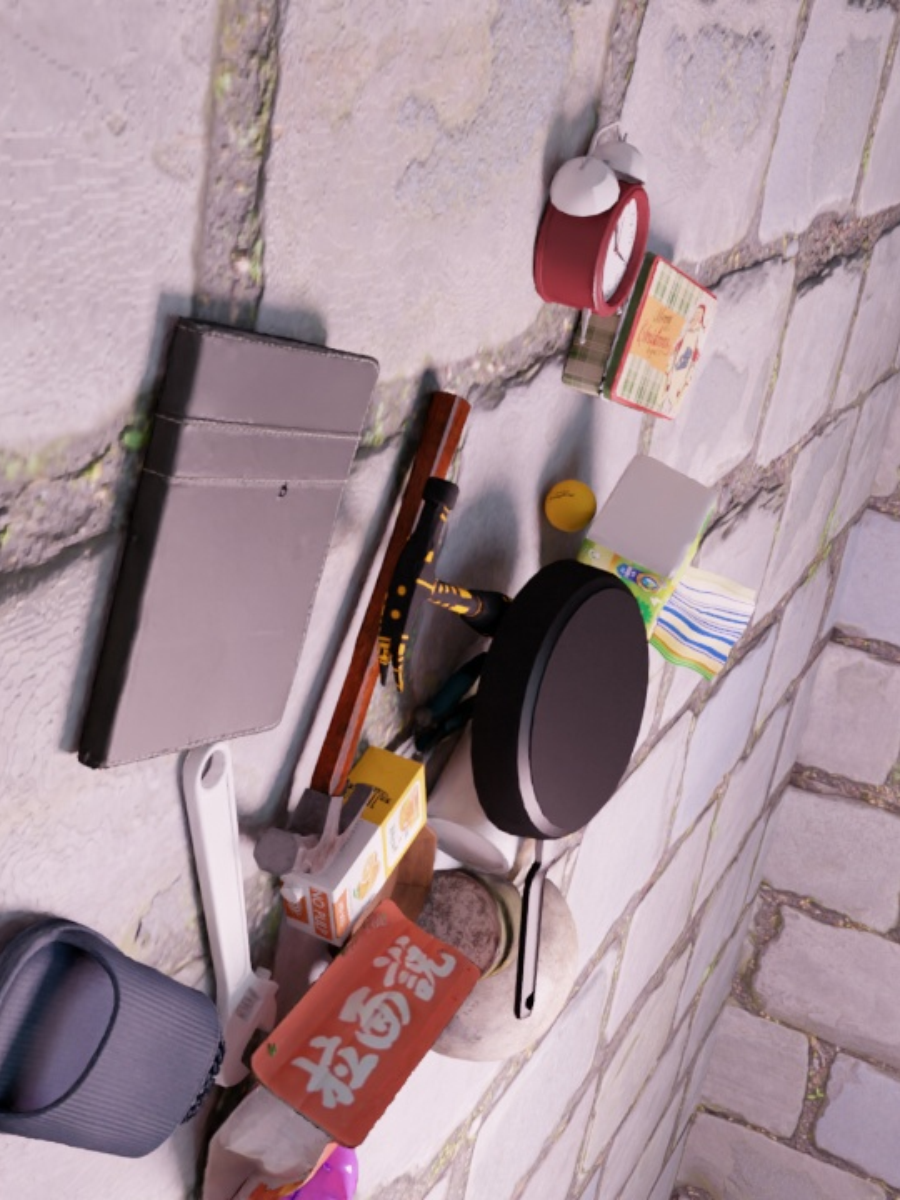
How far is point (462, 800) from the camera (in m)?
1.118
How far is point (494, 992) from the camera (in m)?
1.266
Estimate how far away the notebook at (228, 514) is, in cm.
74.8
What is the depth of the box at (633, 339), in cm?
121.2
